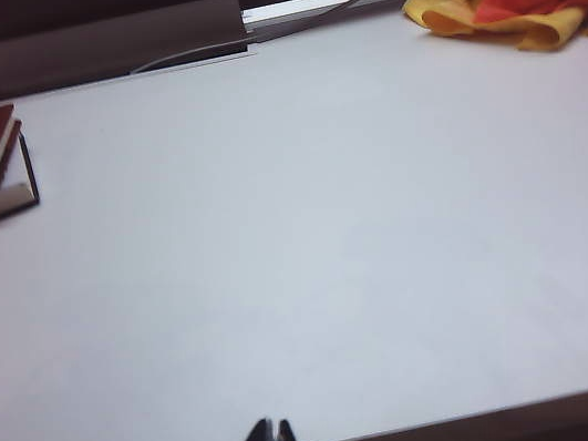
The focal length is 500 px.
Need the closer of pixel (222, 0) and pixel (85, 358) to the camera. Tell me briefly. Answer: Looking at pixel (222, 0) and pixel (85, 358), what sits nearer the lens is pixel (85, 358).
What's the camera depth reading for pixel (32, 42) in centimeters? Tell me briefly. Answer: Relative to the camera, pixel (32, 42) sits at a depth of 72.3 cm.
How far from the camera would you say pixel (31, 71) is in centimeters? Tell me briefly. Answer: Relative to the camera, pixel (31, 71) sits at a depth of 74.3 cm.
What is the Euclidean distance between pixel (32, 42) and pixel (151, 378) in centimeters? Tell me briefly. Answer: The segment joining pixel (32, 42) and pixel (151, 378) has a length of 63.7 cm.
distance camera pixel (462, 44)
In centimeters, please. Tell me briefly. Answer: From the viewpoint of this photo, pixel (462, 44) is 55.3 cm away.
closer one? pixel (284, 83) / pixel (151, 378)
Tell me briefly. Answer: Checking pixel (284, 83) against pixel (151, 378), the one with less depth is pixel (151, 378).
